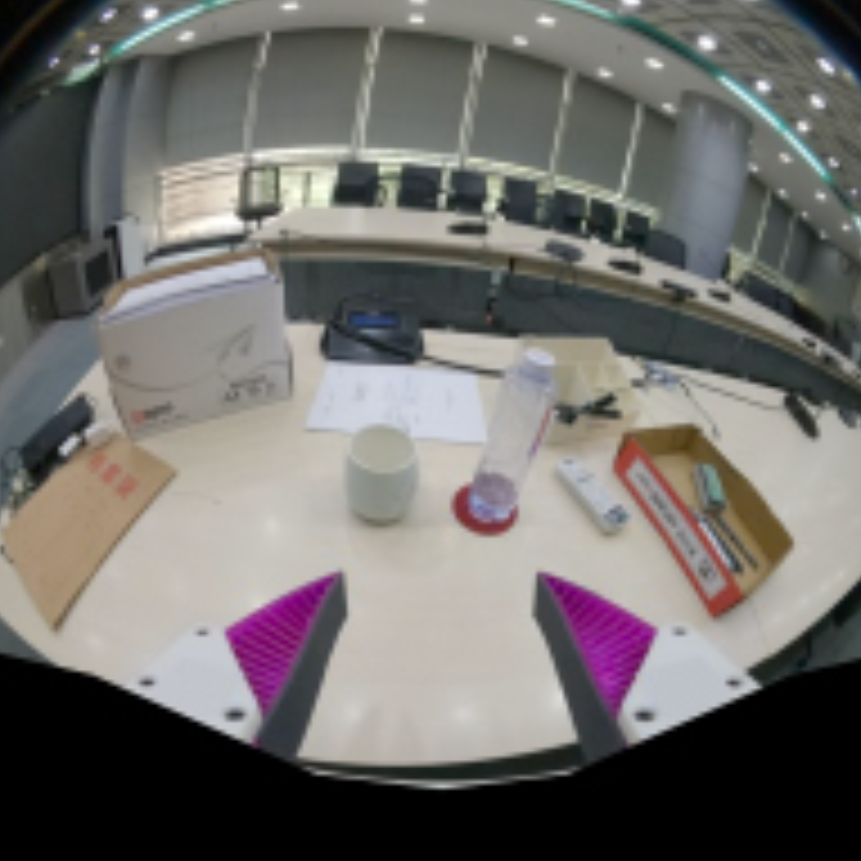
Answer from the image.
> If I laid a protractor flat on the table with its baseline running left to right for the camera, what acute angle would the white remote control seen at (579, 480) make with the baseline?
64°.
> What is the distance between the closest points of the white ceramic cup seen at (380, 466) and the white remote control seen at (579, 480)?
0.235 metres.
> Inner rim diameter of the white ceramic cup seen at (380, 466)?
0.075 metres.
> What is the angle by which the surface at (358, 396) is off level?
1°.
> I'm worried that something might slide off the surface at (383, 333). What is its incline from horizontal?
10°.
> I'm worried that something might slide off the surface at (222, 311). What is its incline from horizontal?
89°.
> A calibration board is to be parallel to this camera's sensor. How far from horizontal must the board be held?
50°.
